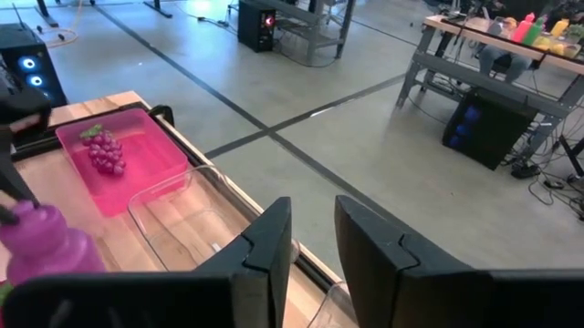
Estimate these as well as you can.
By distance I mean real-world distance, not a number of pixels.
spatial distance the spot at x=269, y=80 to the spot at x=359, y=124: 1.04 m
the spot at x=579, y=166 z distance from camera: 2.39 m
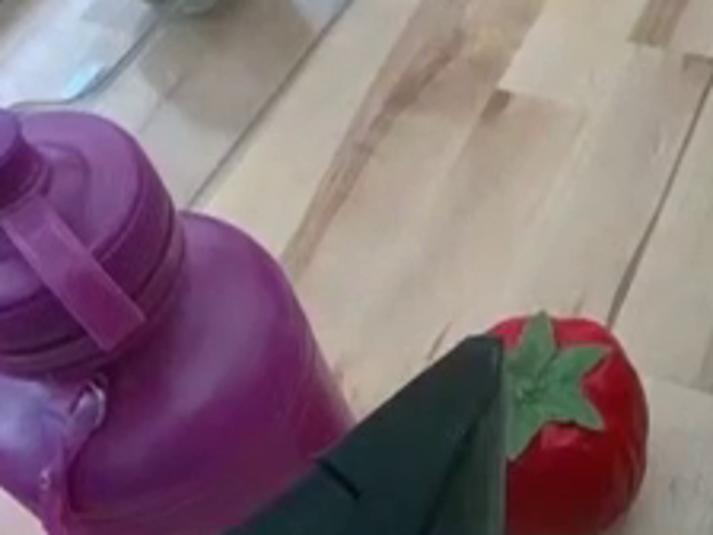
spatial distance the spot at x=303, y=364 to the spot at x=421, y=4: 0.29 m
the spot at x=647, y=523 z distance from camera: 0.31 m
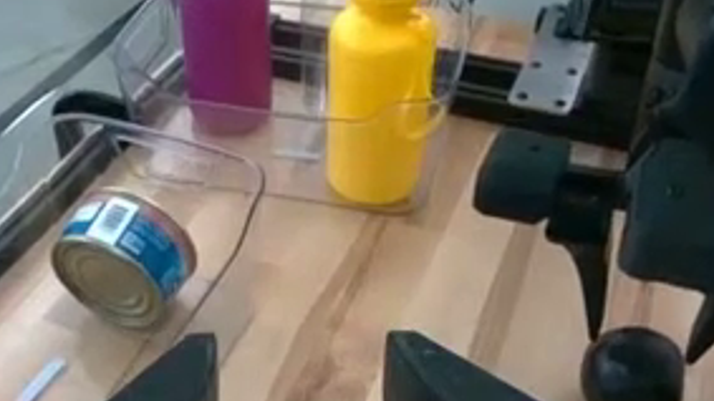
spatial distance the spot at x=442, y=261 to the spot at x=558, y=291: 0.08 m
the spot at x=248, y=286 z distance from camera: 0.56 m
